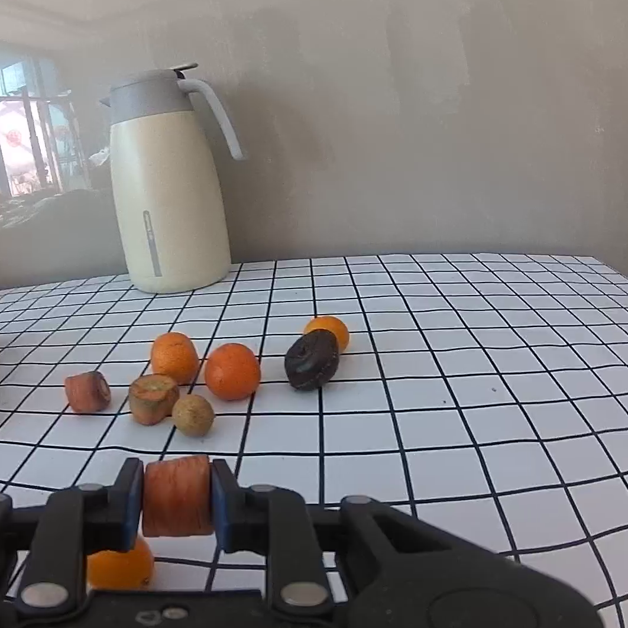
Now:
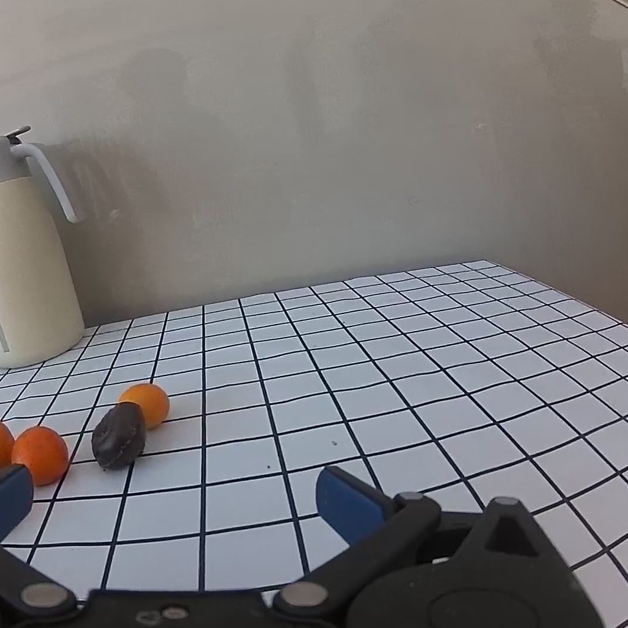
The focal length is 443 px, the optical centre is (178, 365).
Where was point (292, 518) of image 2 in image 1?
[473, 444]
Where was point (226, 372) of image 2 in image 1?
[386, 318]
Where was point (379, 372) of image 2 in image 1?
[518, 338]
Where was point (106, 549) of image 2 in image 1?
[315, 459]
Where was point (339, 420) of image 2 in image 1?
[494, 372]
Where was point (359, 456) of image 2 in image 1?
[515, 402]
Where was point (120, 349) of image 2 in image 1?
[273, 286]
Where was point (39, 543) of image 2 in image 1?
[245, 452]
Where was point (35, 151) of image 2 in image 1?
[204, 87]
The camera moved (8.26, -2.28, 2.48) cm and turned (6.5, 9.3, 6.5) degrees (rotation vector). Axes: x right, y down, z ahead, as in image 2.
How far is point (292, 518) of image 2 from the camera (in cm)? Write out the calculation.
Same point in image 1: (473, 444)
Lens distortion: too large to triangulate
Estimated depth ≈ 20.6 cm
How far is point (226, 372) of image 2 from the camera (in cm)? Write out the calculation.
Same point in image 1: (386, 318)
Lens distortion: too large to triangulate
Estimated depth ≈ 37.7 cm
